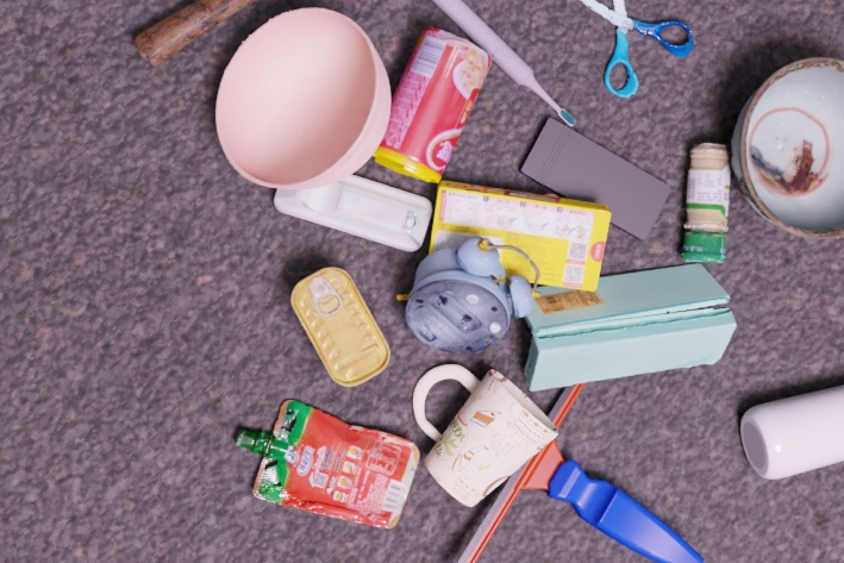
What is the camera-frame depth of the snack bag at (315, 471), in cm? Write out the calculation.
Opposite edges: (235, 434), (408, 495)
Physical size across the line of sight ≈ 15.7 cm
Size in pixels = √((408 − 235)² + (495 − 434)²) = 183 px
Focal length ≈ 1090 px
Depth = focal length × physical size ÷ size in pixels = 1090 × 15.7 ÷ 183 = 93.5 cm
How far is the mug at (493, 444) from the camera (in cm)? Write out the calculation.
Opposite edges: (426, 372), (512, 474)
Physical size across the line of sight ≈ 11.6 cm
Size in pixels = √((512 − 426)² + (474 − 372)²) = 133 px
Depth = focal length × physical size ÷ size in pixels = 1090 × 11.6 ÷ 133 = 95.1 cm
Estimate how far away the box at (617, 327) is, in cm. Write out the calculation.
Opposite edges: (529, 350), (735, 317)
Physical size across the line of sight ≈ 18.8 cm
Size in pixels = √((735 − 529)² + (350 − 317)²) = 209 px
Depth = focal length × physical size ÷ size in pixels = 1090 × 18.8 ÷ 209 = 98.0 cm
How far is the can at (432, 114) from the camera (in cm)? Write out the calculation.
Opposite edges: (460, 36), (399, 174)
Physical size across the line of sight ≈ 12.9 cm
Size in pixels = √((460 − 399)² + (174 − 36)²) = 151 px
Depth = focal length × physical size ÷ size in pixels = 1090 × 12.9 ÷ 151 = 93.1 cm
